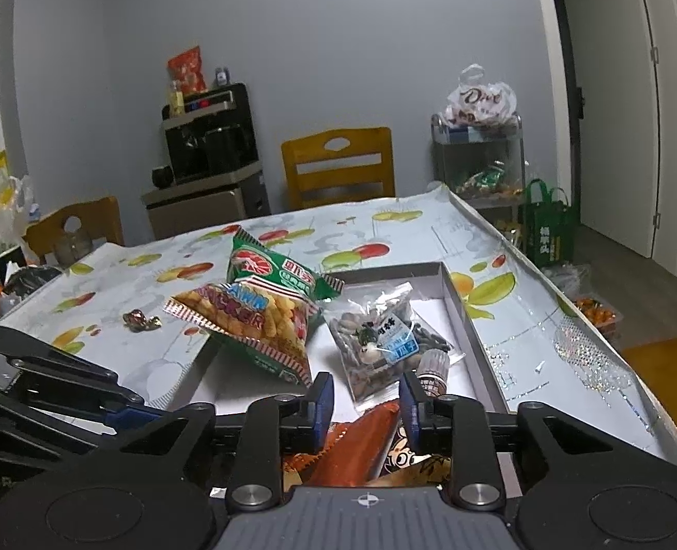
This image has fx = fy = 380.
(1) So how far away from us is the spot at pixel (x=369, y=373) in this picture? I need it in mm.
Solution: 241
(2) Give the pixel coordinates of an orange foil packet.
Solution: (x=359, y=445)
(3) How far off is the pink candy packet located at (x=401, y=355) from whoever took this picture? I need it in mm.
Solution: not in frame
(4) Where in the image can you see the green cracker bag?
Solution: (x=265, y=305)
